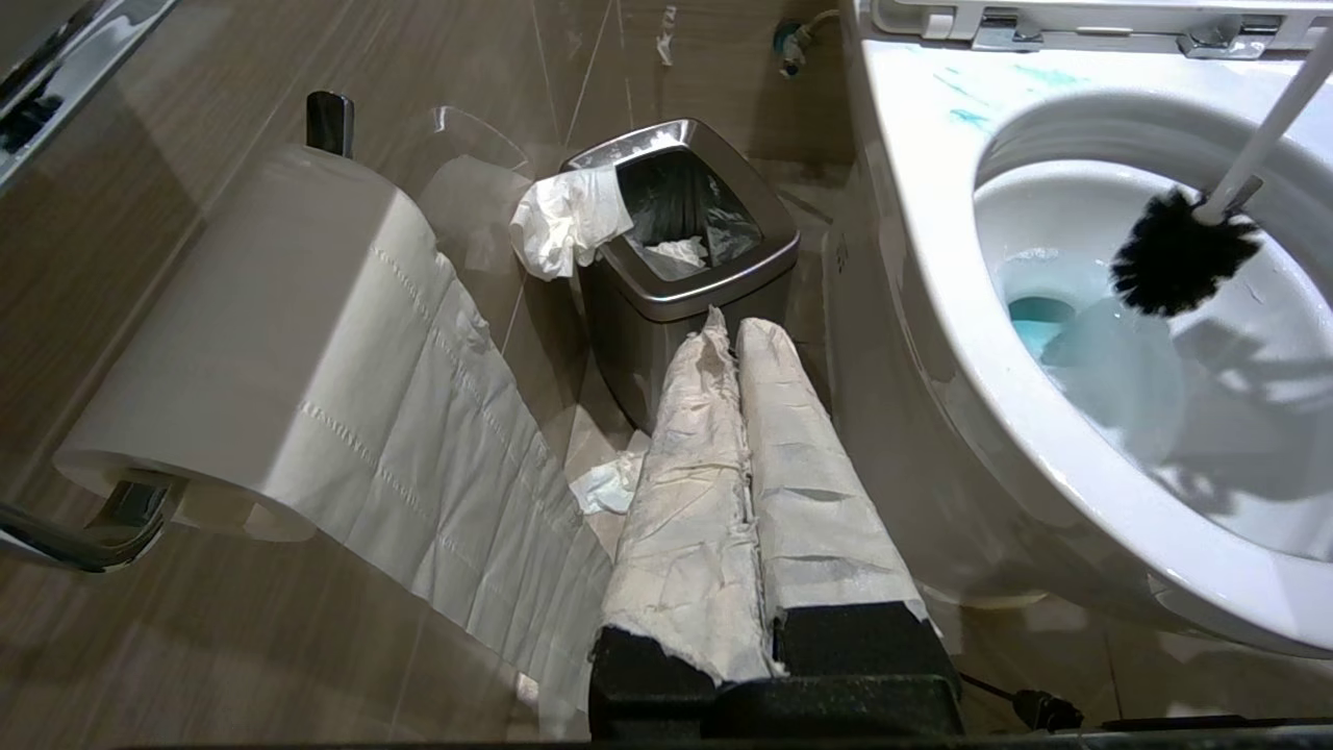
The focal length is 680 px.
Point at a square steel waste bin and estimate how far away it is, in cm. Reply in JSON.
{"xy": [720, 285], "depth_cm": 60.5}
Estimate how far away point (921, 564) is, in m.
0.767
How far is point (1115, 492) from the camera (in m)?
0.359
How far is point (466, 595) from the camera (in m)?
0.283
